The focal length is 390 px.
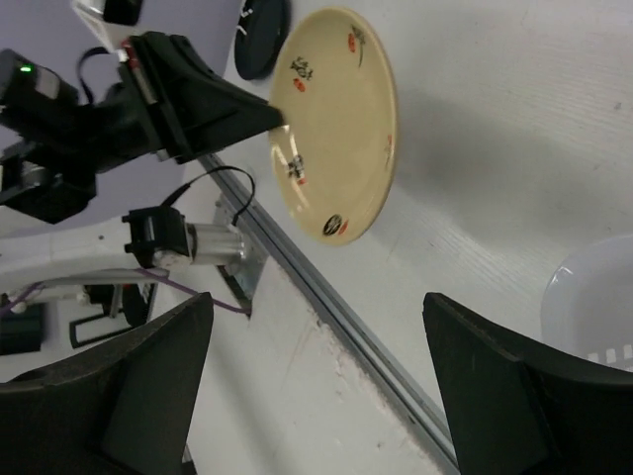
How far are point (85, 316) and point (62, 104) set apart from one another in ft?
6.879

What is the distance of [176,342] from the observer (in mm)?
111

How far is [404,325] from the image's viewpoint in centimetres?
37.2

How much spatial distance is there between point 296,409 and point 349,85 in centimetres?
40.1

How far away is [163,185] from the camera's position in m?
0.839

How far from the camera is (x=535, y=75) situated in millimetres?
286

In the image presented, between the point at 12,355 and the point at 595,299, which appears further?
the point at 12,355

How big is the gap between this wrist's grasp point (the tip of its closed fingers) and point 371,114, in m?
0.138

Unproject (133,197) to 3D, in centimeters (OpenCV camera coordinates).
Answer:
(-40.0, -9.1, 82.3)

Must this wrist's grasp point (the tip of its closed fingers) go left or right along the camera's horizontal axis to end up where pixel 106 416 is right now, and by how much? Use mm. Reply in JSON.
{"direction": "left", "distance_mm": 40}

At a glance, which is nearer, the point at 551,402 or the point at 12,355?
the point at 551,402

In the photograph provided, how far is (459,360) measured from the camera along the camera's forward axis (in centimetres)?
11.1

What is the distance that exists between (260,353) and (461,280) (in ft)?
1.139

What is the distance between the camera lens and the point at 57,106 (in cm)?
30.0

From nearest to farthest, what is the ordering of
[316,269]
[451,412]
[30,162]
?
1. [451,412]
2. [30,162]
3. [316,269]

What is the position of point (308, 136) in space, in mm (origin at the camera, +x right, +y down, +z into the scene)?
(-10, -79, 297)

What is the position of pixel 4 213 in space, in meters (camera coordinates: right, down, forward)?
(-0.299, -0.025, 0.363)

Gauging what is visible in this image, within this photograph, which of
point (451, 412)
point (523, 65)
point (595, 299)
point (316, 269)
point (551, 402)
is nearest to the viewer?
point (551, 402)

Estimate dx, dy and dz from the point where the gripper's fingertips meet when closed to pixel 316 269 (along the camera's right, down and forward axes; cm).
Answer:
(-0.5, 1.3, 33.4)

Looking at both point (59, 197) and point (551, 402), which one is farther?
point (59, 197)

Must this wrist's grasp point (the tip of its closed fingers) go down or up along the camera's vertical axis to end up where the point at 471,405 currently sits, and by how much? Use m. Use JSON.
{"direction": "down", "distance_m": 0.021}

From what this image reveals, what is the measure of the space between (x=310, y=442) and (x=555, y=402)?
0.460m

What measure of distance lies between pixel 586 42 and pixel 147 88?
31.2 centimetres

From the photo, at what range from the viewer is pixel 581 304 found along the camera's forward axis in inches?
6.69

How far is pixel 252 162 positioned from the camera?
24.48 inches

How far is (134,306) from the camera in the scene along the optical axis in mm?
1813

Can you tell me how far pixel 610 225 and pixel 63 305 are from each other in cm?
314.9
